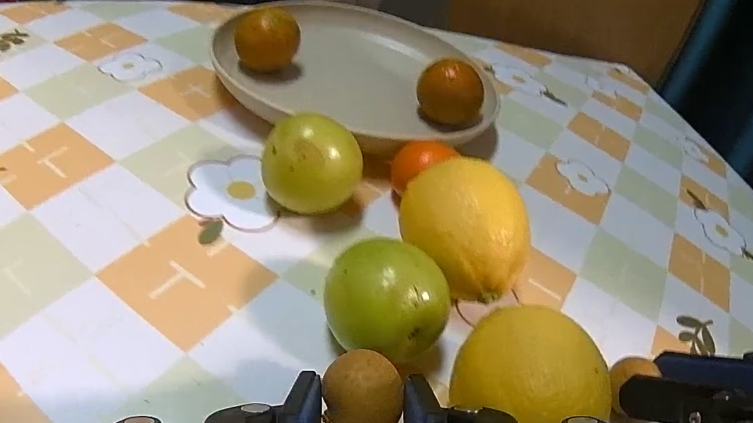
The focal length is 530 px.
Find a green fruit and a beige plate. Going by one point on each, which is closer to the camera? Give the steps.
Green fruit: pixel (387, 300), depth ≈ 18.0 cm
Beige plate: pixel (358, 66), depth ≈ 36.6 cm
Comparison: 18.0 < 36.6
Answer: green fruit
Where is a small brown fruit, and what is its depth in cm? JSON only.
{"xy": [361, 394], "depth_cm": 14.9}
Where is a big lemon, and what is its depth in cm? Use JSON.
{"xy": [531, 380], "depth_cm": 15.3}
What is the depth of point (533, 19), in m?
0.63
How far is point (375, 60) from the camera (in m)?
0.38
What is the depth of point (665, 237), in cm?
32.2
